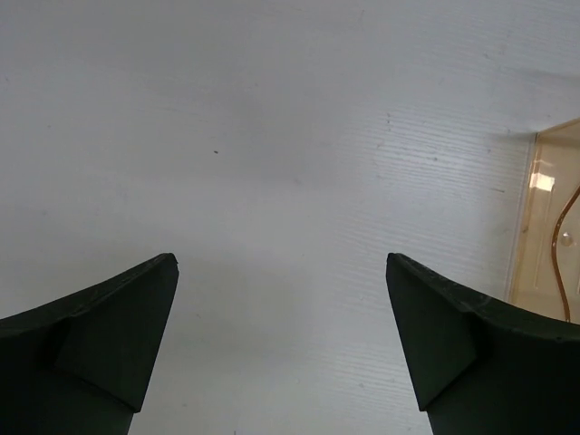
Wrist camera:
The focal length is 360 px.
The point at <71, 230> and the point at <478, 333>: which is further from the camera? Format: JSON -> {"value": "point at <71, 230>"}
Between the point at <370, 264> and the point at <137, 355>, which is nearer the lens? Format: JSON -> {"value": "point at <137, 355>"}
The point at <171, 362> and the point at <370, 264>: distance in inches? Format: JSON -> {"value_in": 6.7}
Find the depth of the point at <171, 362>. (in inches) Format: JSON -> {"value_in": 10.8}
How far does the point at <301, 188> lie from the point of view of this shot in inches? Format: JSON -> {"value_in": 10.4}
